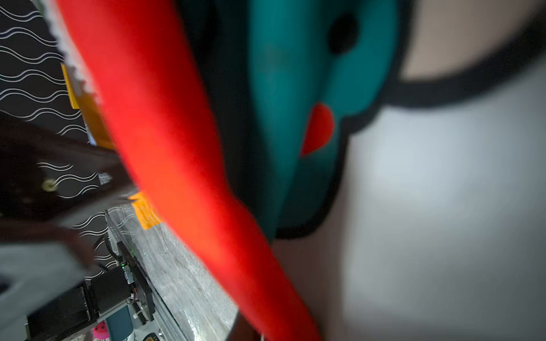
### Could you work out the distance between the point at (386, 323) and the point at (372, 236), in centimeters? Return JSON.
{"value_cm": 2.9}

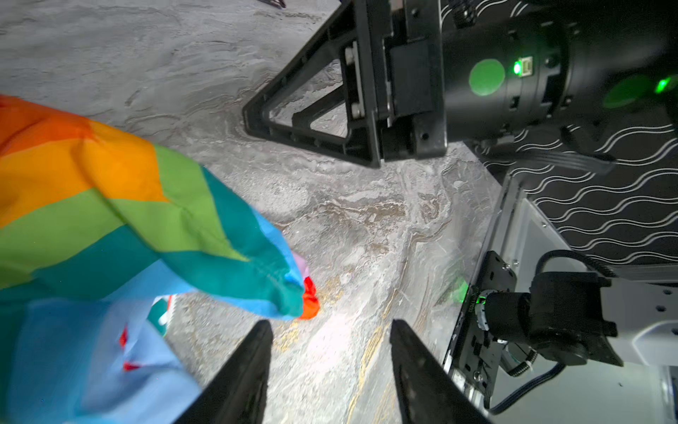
### Could you work out the distance between the point at (249, 89) and the point at (90, 100), in centimeters? Return JSON.
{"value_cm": 16.6}

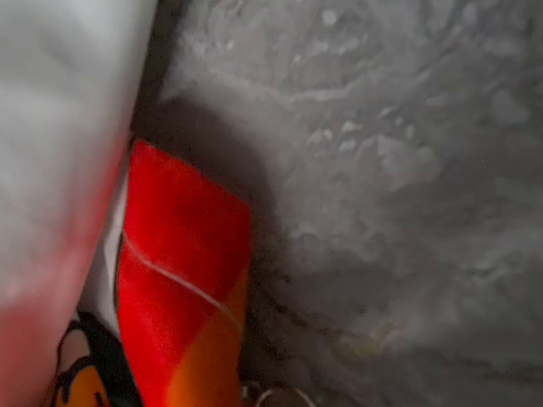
### Could you work out the distance between the point at (435, 64) and the point at (308, 61), in centimeters? Return JSON.
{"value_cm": 2.2}

